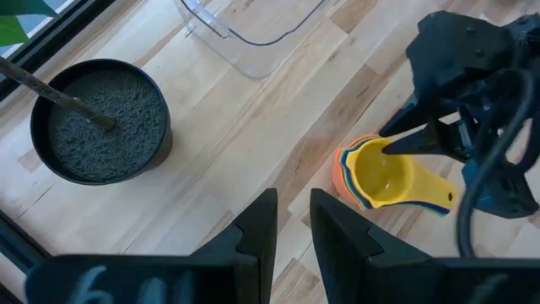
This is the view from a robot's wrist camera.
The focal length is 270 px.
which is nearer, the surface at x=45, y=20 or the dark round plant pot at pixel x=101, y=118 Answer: the dark round plant pot at pixel x=101, y=118
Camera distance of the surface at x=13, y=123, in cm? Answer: about 33.6 centimeters
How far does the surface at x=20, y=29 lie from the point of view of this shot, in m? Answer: about 0.129 meters
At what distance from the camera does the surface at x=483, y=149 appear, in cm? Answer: about 19.5 centimeters
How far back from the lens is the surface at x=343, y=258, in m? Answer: about 0.071 meters
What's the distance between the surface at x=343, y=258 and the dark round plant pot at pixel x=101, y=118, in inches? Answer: about 9.9 inches
